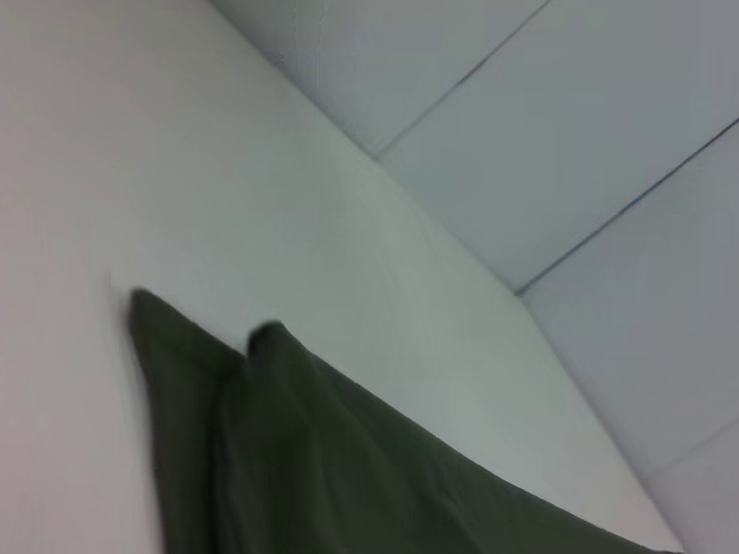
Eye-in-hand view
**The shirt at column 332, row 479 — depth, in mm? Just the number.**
355

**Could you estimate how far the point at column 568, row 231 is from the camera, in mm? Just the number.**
1256

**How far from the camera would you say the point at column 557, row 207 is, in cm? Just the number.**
121.7

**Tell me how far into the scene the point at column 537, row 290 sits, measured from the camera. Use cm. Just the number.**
129.0

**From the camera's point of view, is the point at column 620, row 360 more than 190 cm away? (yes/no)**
no

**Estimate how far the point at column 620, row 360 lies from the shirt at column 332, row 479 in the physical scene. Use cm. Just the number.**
87.2

